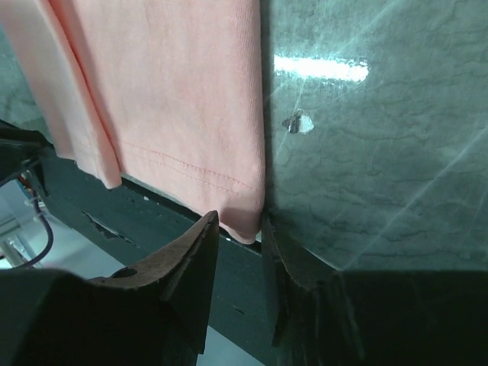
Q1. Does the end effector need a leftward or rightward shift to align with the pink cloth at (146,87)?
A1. left

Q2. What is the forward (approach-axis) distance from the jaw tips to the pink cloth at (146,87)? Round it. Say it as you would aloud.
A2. five centimetres

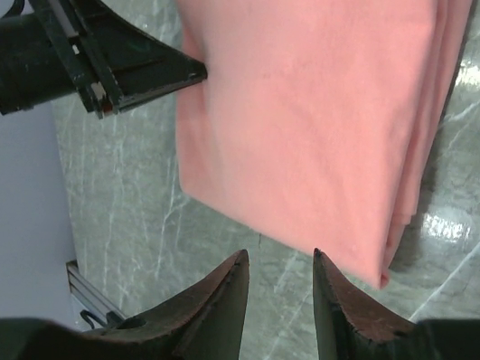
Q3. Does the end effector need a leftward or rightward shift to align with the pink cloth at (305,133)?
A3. right

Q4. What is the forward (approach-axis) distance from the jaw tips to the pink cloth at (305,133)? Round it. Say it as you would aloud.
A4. eleven centimetres

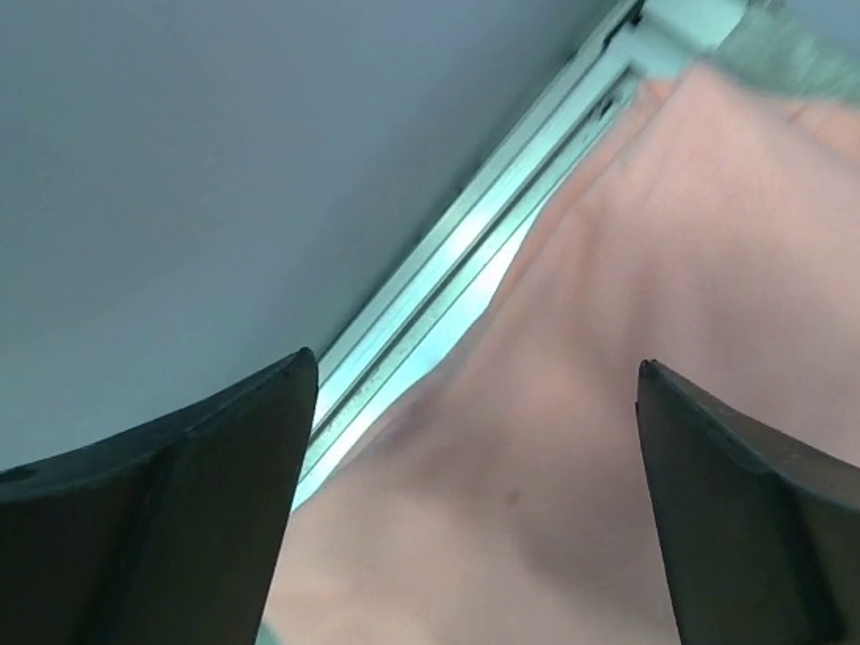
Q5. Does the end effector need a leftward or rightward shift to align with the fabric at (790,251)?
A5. right

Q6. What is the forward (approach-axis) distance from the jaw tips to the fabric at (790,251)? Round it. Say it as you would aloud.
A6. five centimetres

